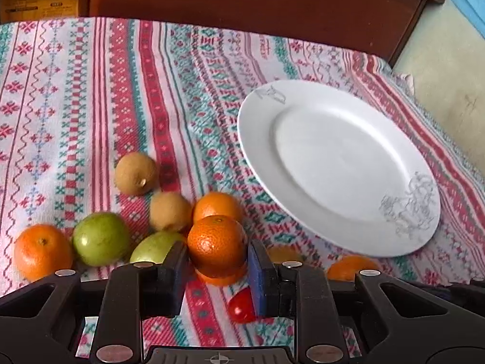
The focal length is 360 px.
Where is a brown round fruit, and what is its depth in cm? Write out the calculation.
Pixel: (136, 175)
Edge pixels: (136, 151), (136, 195)
Size in pixels = 195 - 151 = 44 px
Actual size ≈ 2.8 cm
Distance = focal length * actual size / size in pixels = 360 * 2.8 / 44 = 22.9 cm
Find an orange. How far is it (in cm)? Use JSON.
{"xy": [42, 248], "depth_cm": 16.5}
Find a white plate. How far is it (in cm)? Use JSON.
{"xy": [335, 163], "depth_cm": 30.6}
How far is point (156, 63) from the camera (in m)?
0.344
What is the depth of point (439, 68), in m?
0.436
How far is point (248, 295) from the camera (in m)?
0.190
